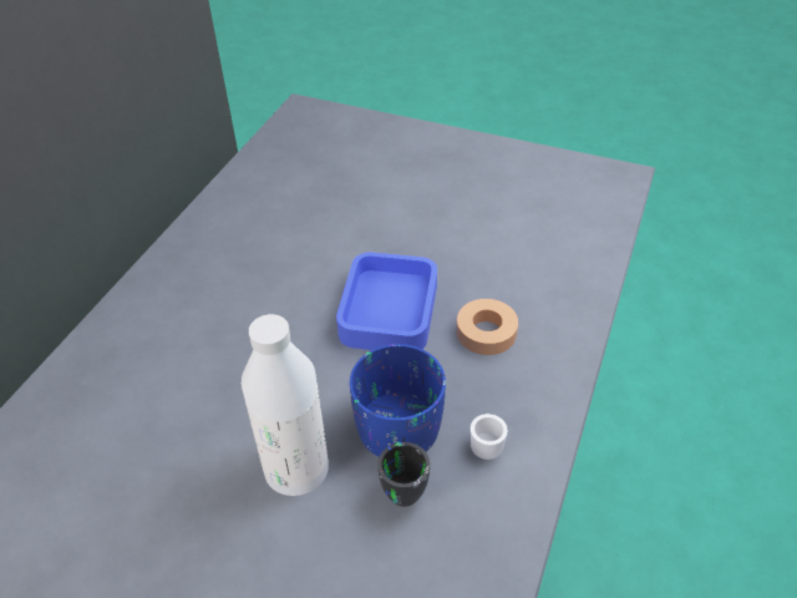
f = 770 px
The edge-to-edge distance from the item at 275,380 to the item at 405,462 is 52 millimeters.
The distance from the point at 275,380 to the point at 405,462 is 165 millimeters.
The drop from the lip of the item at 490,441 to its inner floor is 23 millimeters.
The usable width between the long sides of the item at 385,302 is 84 millimeters.
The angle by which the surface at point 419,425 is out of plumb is 1°.
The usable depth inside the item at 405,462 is 44 millimeters.
